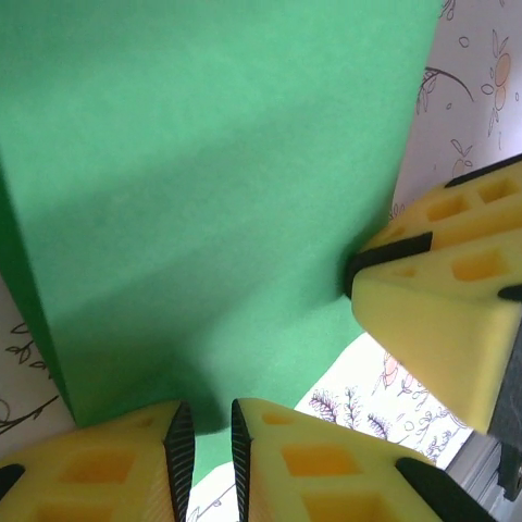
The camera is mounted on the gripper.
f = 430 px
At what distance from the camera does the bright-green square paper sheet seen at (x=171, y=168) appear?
Around 7.2 cm.

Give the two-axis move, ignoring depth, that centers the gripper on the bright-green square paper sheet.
Left 0.7 cm and up 5.5 cm.

